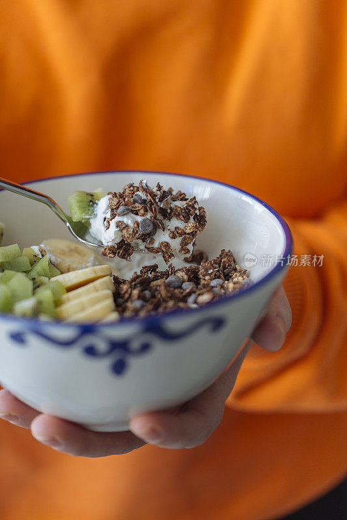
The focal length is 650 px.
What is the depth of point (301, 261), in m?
0.352
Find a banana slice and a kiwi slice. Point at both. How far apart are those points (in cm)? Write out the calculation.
Banana slice: at (69, 255), depth ≈ 30.4 cm
Kiwi slice: at (83, 205), depth ≈ 31.8 cm
Gap in the image plane ≈ 2.5 cm
Depth gap = 31.8 − 30.4 = 1.4 cm
Straight-line distance = √(gap in the image plane² + depth gap²) = √(2.5² + 1.4²) = 2.9 cm
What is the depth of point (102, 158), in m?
0.394
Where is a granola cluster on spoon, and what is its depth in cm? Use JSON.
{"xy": [148, 221], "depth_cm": 29.8}
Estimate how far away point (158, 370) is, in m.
0.218
